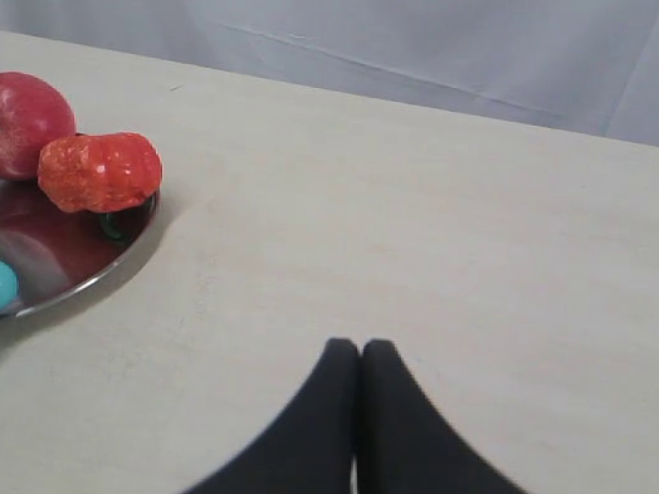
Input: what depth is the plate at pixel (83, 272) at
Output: I'd say 415 mm.
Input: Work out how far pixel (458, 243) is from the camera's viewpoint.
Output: 466 mm.
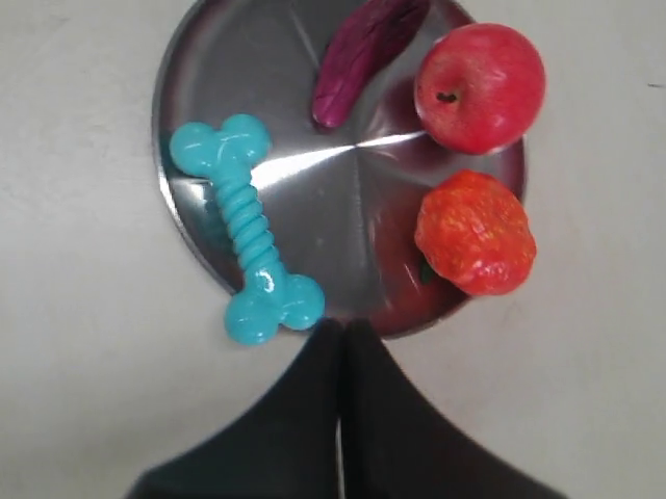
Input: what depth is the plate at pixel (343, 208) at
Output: I'd say 350 mm.
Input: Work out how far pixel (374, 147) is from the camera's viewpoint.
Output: 361 mm.
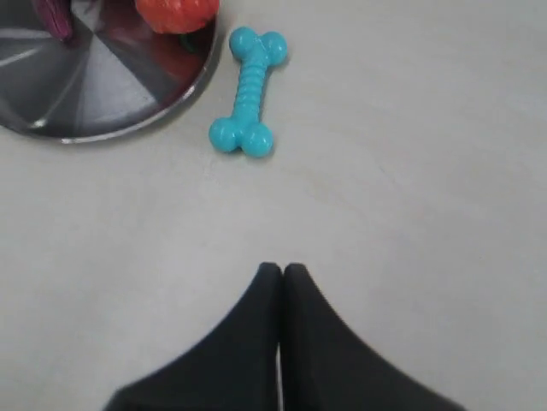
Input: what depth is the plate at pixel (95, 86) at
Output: I'd say 426 mm.
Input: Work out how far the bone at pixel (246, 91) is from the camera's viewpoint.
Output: 404 mm.
